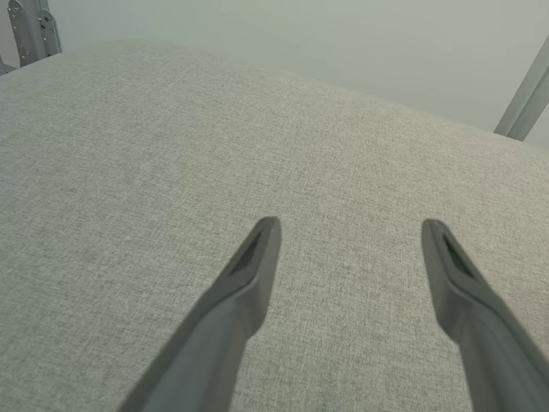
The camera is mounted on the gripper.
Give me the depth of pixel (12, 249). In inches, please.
~7.7 in

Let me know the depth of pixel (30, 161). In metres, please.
~0.247 m

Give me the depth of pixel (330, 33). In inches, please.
~26.3 in

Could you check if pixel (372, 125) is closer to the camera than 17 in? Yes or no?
Yes

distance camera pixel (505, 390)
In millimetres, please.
~54 mm

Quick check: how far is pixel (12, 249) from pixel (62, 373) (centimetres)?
~7.5 cm

